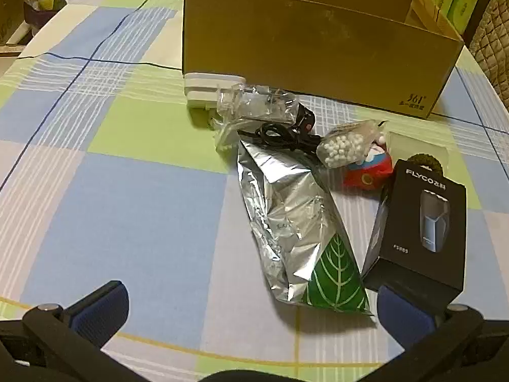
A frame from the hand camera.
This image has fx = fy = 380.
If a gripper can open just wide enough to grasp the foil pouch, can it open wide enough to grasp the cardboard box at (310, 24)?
No.

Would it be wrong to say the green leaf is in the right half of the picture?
No.

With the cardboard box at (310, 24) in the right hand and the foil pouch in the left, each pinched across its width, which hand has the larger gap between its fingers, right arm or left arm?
Right arm.

